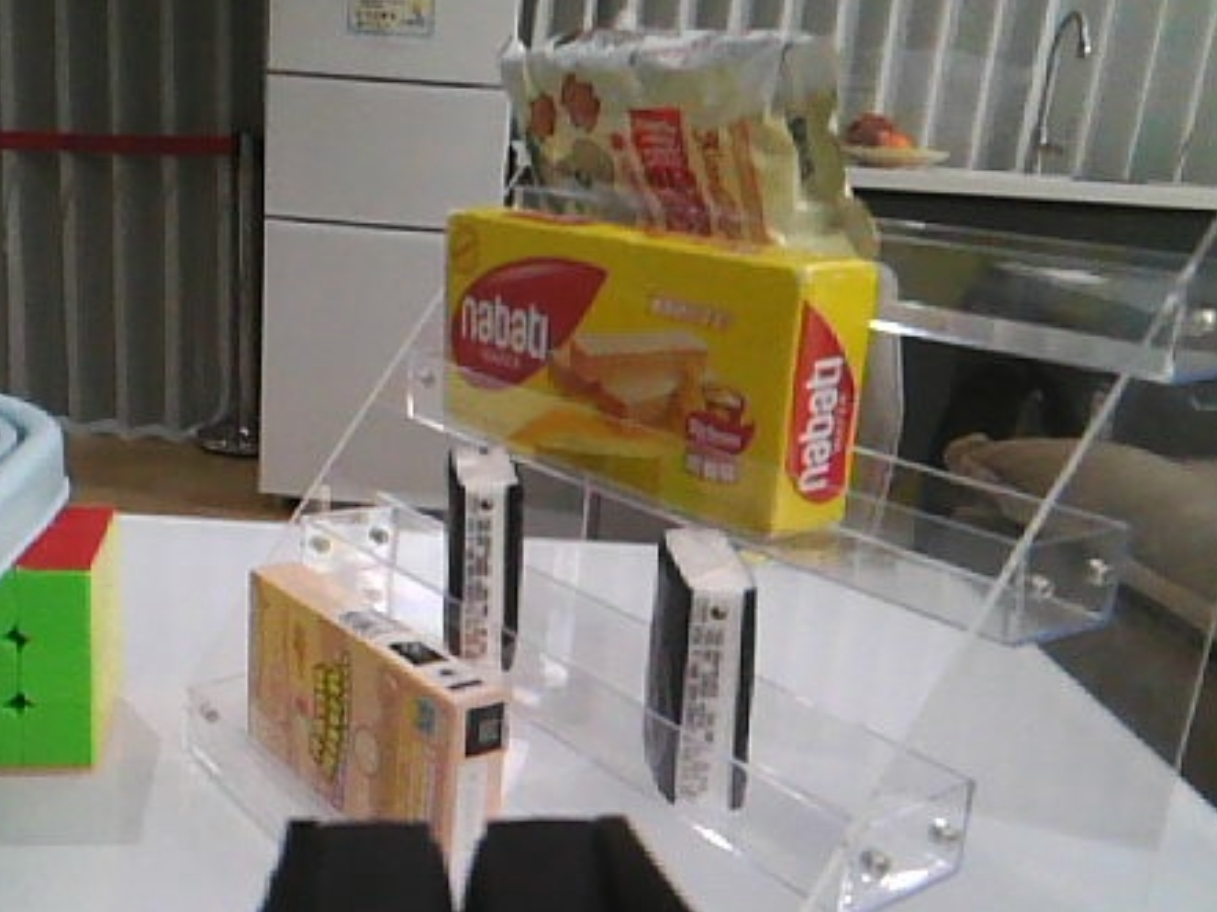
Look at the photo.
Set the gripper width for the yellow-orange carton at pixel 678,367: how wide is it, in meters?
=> 0.093m
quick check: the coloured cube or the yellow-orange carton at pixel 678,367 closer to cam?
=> the yellow-orange carton
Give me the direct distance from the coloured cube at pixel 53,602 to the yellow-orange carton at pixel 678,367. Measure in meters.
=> 0.264m
